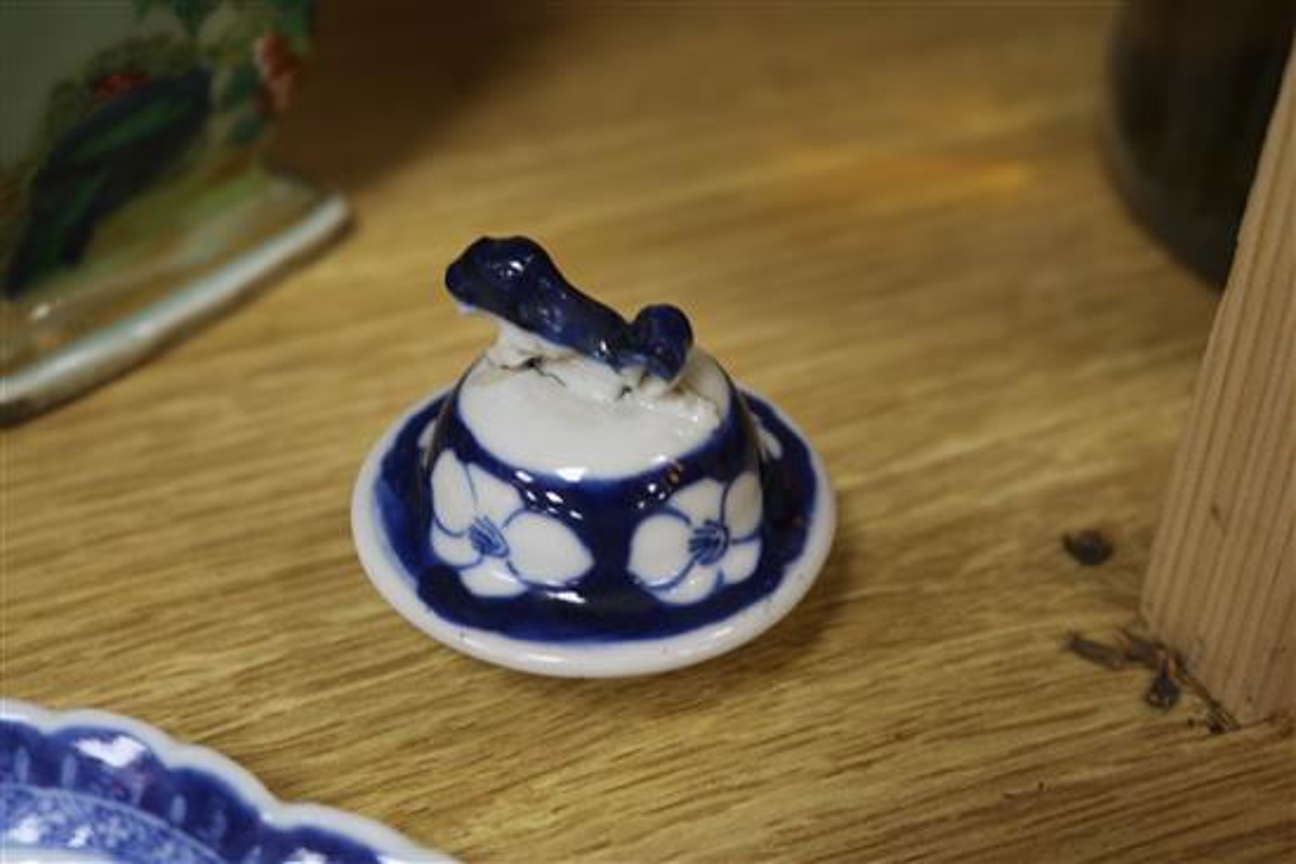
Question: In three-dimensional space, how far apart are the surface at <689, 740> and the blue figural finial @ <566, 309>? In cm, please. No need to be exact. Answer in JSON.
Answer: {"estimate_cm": 6}

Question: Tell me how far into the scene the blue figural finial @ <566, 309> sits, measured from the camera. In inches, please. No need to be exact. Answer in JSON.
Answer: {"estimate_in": 13}

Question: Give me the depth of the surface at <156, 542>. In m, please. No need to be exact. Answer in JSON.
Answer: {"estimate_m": 0.38}

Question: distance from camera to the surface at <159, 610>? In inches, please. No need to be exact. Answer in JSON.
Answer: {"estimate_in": 15}

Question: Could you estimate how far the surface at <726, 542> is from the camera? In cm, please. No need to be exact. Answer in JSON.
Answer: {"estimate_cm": 35}

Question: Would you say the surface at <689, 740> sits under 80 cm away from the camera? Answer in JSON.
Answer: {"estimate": true}

